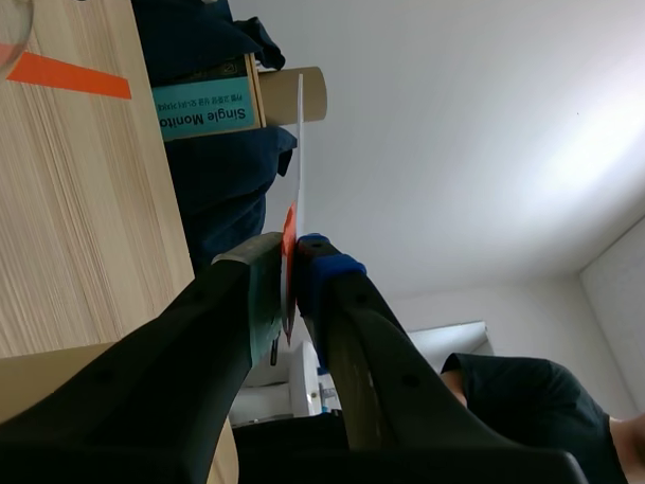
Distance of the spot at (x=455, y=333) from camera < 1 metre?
No.

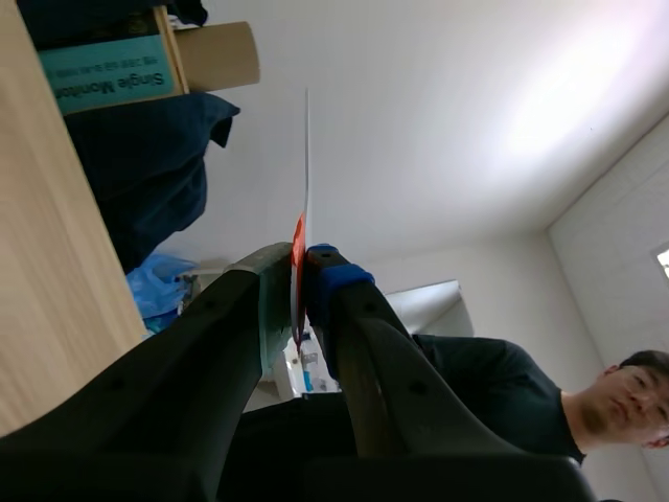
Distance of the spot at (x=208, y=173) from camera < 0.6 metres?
No.

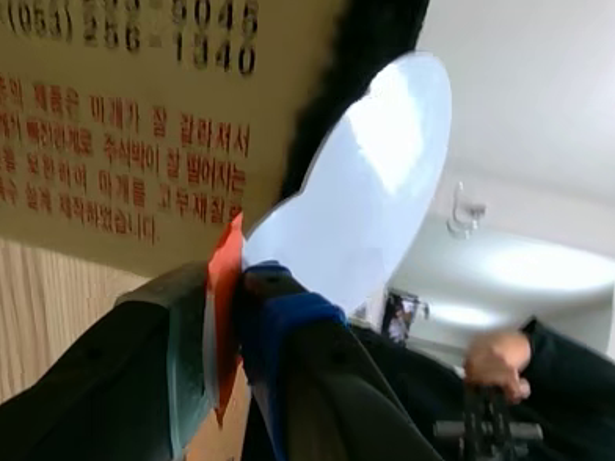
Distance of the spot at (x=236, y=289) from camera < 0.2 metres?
Yes.

